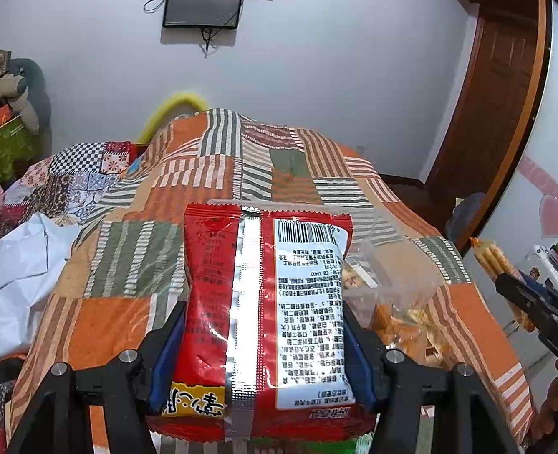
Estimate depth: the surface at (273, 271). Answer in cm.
9.9 cm.

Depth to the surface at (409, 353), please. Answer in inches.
It's roughly 6.4 in from the lens.

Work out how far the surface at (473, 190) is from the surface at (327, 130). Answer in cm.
Roughly 128.8 cm.

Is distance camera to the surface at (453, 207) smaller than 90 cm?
no

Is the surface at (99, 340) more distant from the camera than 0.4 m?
no

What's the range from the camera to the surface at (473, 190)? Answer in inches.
It's about 64.1 in away.

